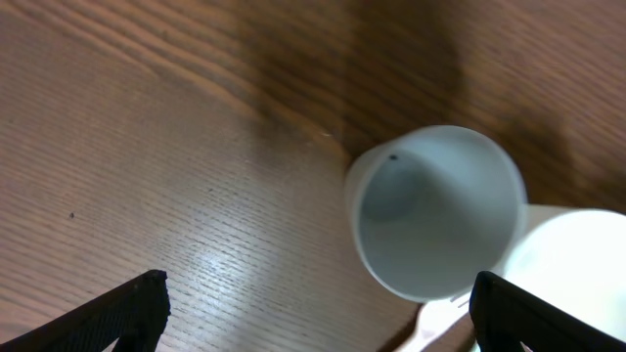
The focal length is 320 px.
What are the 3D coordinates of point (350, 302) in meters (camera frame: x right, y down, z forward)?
(0.026, 0.090, 0.228)

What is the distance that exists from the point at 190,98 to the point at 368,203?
13.6cm

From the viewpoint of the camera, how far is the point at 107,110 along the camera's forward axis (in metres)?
0.198

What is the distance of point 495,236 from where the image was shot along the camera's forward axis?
151 mm

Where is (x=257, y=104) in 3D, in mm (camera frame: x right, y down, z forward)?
(-37, -47, 206)

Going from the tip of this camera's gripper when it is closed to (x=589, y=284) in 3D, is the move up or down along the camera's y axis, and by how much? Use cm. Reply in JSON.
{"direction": "down", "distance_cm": 2.1}

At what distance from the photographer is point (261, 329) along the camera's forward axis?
0.224 metres

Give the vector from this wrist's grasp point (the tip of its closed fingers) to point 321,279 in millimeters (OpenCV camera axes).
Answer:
(5, 38, 128)

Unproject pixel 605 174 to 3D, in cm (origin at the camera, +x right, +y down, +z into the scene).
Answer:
(21.7, -0.2, 23.5)

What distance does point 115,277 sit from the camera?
0.689ft

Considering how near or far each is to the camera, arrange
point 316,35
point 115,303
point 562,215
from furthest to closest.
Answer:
point 316,35, point 562,215, point 115,303

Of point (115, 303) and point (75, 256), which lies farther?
point (75, 256)

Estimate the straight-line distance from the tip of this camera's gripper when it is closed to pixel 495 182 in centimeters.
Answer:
10.9

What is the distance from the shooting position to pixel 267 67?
0.204 metres

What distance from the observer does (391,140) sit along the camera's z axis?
21.7 cm

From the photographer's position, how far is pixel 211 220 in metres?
0.212

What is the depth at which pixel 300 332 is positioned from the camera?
0.227m

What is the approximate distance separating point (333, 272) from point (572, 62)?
22.5 cm

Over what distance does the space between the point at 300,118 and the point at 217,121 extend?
54mm

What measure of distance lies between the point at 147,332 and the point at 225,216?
12.8 cm

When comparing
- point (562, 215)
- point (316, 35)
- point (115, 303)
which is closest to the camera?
point (115, 303)

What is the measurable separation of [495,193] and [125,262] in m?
0.226

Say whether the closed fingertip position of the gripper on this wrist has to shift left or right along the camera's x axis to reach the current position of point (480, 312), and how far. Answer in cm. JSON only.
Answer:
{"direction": "right", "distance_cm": 4.7}

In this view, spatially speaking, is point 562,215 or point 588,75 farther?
point 588,75

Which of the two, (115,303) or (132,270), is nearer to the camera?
(115,303)

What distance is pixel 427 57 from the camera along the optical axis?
213 mm

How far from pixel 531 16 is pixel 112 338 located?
0.284m
